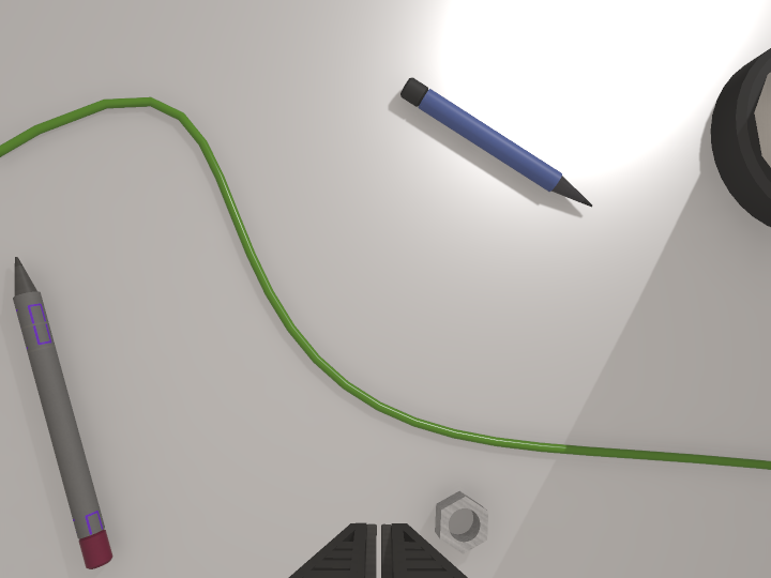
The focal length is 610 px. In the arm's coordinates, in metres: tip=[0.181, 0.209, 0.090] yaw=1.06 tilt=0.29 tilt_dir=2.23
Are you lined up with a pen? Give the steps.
Pen: pixel (61, 422)
Going straight down, the gripper lands at: (346, 452)
Offset right in the picture ≈ -0.109 m
Offset up in the picture ≈ 0.014 m
Picture right, in the arm's axes = (cos(yaw), sin(yaw)) = (cos(1.06), sin(1.06)) = (0.489, 0.872)
Picture up, in the arm's axes = (-sin(yaw), cos(yaw)) = (-0.872, 0.489)
Move = offset right × picture right + offset up × picture up = -0.109 × (0.489, 0.872) + 0.014 × (-0.872, 0.489) = (-0.066, -0.088) m
Target = tip + move = (0.181, 0.209) + (-0.066, -0.088) = (0.115, 0.121) m
Length of the move = √((-0.066)² + (-0.088)²) = 0.110 m
Lined up (within 0.02 m)? 0.110 ≥ 0.02, so no
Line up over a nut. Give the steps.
Nut: pixel (477, 527)
Going straight down, the gripper lands at: (346, 452)
Offset right in the picture ≈ 0.053 m
Offset up in the picture ≈ -0.029 m
Picture right, in the arm's axes = (cos(yaw), sin(yaw)) = (cos(1.06), sin(1.06)) = (0.489, 0.872)
Picture up, in the arm's axes = (-sin(yaw), cos(yaw)) = (-0.872, 0.489)
Move = offset right × picture right + offset up × picture up = 0.053 × (0.489, 0.872) + (-0.029) × (-0.872, 0.489) = (0.051, 0.032) m
Target = tip + move = (0.181, 0.209) + (0.051, 0.032) = (0.232, 0.241) m
Length of the move = √(0.051² + 0.032²) = 0.060 m
Already lined up (within 0.02 m)? 0.060 ≥ 0.02, so no
